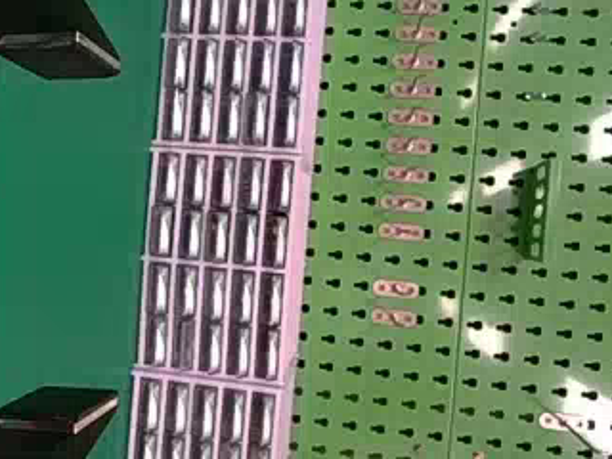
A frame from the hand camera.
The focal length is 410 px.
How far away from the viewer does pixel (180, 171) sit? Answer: approximately 23.7 inches
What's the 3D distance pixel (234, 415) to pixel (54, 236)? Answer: approximately 13.3 inches
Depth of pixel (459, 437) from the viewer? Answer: approximately 27.2 inches
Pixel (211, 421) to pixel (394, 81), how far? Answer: approximately 24.5 inches
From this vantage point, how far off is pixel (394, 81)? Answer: approximately 28.4 inches
